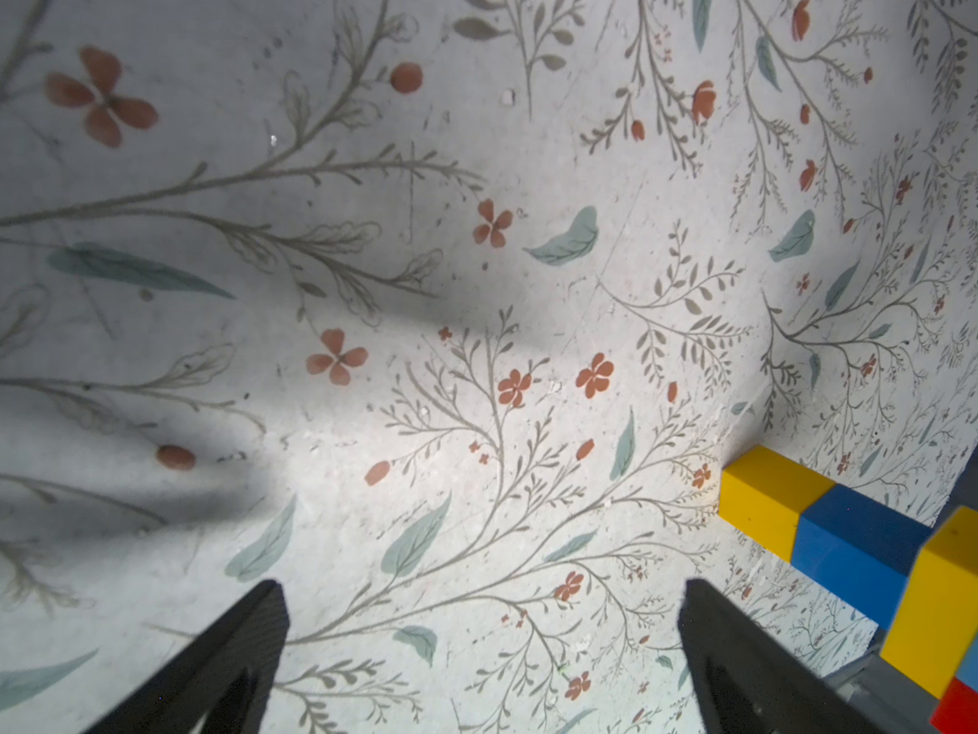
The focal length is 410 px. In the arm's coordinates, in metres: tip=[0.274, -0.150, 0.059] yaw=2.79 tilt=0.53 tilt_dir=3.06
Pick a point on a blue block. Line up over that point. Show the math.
Blue block: at (846, 546)
Going straight down, the gripper lands at: (412, 494)
Gap right in the image ≈ 0.173 m
Gap up in the image ≈ -0.047 m
Image right, in the arm's axes = (cos(yaw), sin(yaw)) = (cos(2.79), sin(2.79)) = (-0.939, 0.344)
Image up, in the arm's axes = (-sin(yaw), cos(yaw)) = (-0.344, -0.939)
Move = gap right * image right + gap up * image up = 0.173 * (-0.939, 0.344) + (-0.047) * (-0.344, -0.939) = (-0.146, 0.104) m
Goal = tip + move = (0.274, -0.150) + (-0.146, 0.104) = (0.128, -0.046) m
Length of the move = sqrt((-0.146)^2 + 0.104^2) = 0.179 m
Lined up before moving (within 0.02 m)? 0.179 >= 0.02, so no
